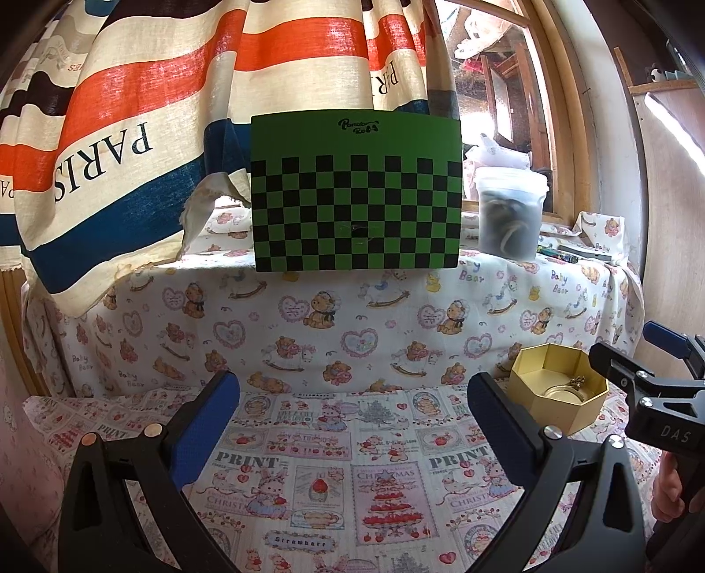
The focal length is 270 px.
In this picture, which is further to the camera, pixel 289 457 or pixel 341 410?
pixel 341 410

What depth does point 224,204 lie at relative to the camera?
0.334 m

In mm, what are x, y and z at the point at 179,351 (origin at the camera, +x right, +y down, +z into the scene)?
(-193, 65, 256)

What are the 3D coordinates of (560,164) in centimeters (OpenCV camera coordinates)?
(41.1, -25.6, 36.5)

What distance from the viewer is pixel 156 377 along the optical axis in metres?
0.264

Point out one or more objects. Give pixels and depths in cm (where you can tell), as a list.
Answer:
- striped curtain (132,110)
- green checkered box (356,194): 19.9 cm

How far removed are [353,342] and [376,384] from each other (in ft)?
0.195

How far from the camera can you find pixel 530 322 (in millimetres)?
272

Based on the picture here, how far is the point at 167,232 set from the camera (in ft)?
0.736

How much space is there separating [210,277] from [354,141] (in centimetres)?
17.9

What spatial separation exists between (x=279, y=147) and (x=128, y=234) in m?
0.176

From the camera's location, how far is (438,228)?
0.211 m

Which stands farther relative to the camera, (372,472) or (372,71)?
(372,71)

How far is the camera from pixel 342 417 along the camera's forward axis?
24.2 cm

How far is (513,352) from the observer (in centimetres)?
28.2

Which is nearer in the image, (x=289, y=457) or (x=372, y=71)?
(x=289, y=457)

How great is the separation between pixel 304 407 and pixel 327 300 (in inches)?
4.34

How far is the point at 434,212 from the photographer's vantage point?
207 millimetres
